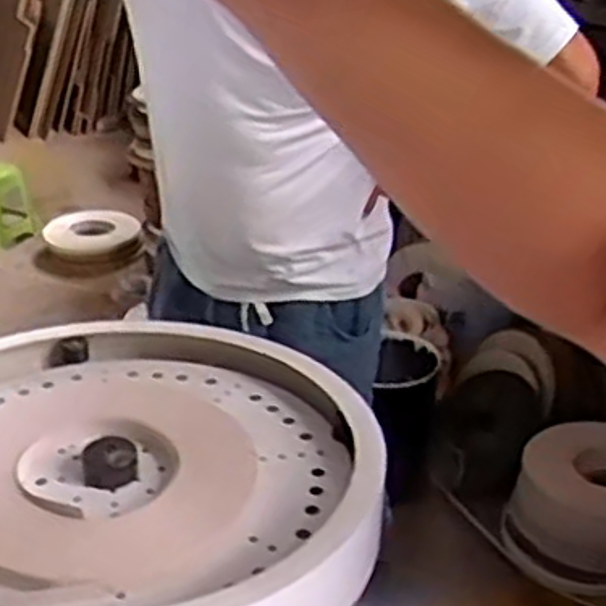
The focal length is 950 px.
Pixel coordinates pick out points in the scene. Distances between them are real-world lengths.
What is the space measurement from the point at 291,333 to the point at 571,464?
1172 millimetres

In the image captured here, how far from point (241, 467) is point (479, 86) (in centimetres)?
80.4

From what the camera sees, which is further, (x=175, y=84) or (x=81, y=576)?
(x=175, y=84)

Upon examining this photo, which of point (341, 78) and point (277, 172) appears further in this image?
point (277, 172)

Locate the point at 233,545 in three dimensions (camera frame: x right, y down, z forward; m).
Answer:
(-0.075, 0.263, 1.009)

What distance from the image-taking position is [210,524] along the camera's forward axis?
3.409 feet

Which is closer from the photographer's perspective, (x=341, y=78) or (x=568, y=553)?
(x=341, y=78)

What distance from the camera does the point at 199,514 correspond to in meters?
1.053

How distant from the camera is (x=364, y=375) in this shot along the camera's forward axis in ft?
5.116

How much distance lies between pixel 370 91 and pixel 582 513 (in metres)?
2.131

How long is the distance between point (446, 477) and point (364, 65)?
220.2 cm

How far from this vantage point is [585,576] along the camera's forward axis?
225.0cm

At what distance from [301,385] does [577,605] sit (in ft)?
4.235

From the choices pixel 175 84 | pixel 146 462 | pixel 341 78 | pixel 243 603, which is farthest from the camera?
pixel 175 84

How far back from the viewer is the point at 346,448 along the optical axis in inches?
45.96

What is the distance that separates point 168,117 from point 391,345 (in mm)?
1414

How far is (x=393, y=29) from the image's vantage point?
389 millimetres

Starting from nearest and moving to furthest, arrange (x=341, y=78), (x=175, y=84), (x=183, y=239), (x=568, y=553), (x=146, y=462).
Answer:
(x=341, y=78), (x=146, y=462), (x=175, y=84), (x=183, y=239), (x=568, y=553)

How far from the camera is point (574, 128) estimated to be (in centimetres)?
43.5

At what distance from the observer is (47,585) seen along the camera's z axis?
38.22 inches

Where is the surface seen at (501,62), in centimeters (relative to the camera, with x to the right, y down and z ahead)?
(8.2, -10.0, 41.3)

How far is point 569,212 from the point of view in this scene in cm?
44.5

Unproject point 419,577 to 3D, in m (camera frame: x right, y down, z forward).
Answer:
(0.279, 0.658, 2.253)
